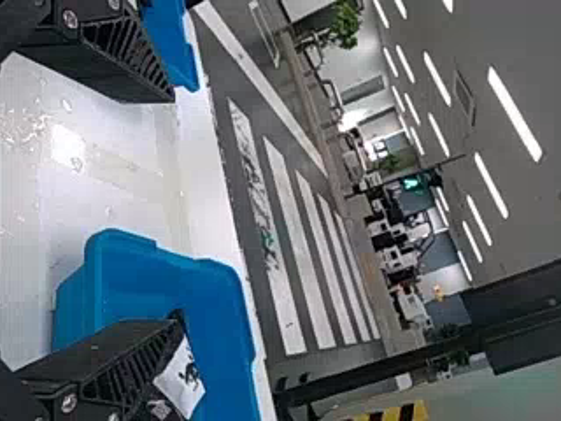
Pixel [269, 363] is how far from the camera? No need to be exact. It's about 2.3 m away.
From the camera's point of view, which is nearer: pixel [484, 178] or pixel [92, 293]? Pixel [92, 293] is closer.
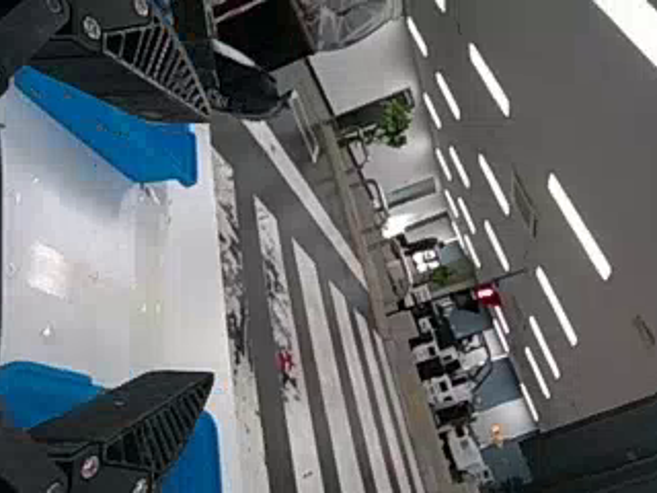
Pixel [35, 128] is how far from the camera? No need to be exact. It's about 0.5 m away.
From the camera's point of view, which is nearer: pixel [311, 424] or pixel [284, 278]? Pixel [311, 424] is closer.
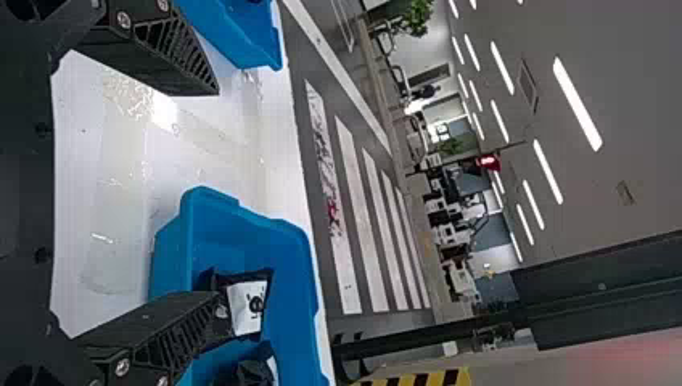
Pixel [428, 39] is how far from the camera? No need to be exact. It's about 7.8 m away.
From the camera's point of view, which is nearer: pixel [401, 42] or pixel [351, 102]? Pixel [351, 102] is closer.
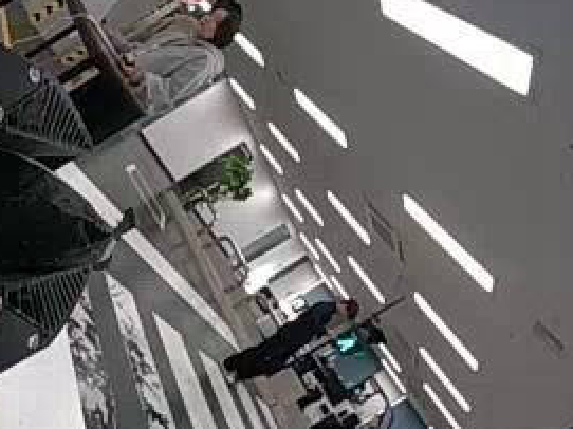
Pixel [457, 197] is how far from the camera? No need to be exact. It's about 4.2 m away.
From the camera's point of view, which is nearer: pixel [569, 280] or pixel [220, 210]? Pixel [569, 280] is closer.
